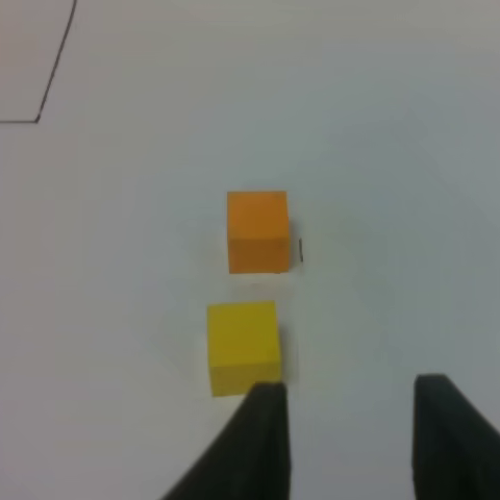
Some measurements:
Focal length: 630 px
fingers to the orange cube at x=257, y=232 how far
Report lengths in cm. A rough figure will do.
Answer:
28 cm.
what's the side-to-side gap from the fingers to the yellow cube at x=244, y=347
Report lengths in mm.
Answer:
46 mm left.
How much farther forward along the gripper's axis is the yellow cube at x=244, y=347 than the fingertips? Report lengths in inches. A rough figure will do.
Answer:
8 in.
